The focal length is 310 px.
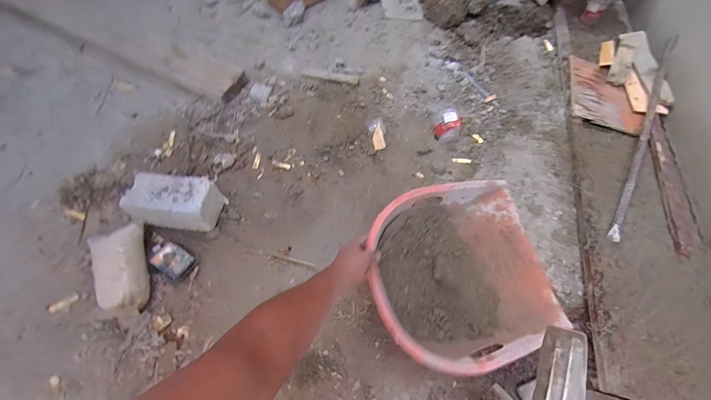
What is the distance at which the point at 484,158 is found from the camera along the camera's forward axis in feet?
3.306

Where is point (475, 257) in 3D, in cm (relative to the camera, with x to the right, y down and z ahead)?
(30.7, 14.8, 78.8)

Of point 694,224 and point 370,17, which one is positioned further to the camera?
point 370,17

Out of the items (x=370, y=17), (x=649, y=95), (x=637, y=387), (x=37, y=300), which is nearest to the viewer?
(x=637, y=387)

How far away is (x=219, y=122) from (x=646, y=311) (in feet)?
4.108

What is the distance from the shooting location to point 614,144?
94.6 cm

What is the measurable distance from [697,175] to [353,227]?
993 millimetres

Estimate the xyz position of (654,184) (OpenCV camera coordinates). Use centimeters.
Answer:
(83.3, -4.4, 85.8)

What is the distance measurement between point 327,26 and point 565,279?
129.1 cm

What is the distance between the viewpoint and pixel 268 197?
2.932ft

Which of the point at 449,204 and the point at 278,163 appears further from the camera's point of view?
the point at 278,163

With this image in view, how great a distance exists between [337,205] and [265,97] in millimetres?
493

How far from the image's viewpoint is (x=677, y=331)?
2.185ft

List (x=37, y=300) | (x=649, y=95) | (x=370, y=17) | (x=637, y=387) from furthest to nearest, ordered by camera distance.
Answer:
(x=370, y=17)
(x=649, y=95)
(x=37, y=300)
(x=637, y=387)

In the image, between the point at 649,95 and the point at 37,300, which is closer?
the point at 37,300

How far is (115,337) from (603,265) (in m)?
1.149

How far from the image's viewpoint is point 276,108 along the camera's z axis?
41.93 inches

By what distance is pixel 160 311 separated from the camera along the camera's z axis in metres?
0.720

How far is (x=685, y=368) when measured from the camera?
63.2cm

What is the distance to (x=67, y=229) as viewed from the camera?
0.790 metres

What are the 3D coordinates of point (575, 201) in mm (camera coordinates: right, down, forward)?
(601, 4, 844)

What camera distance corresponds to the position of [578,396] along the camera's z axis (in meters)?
0.455

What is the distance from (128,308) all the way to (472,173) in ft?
3.200
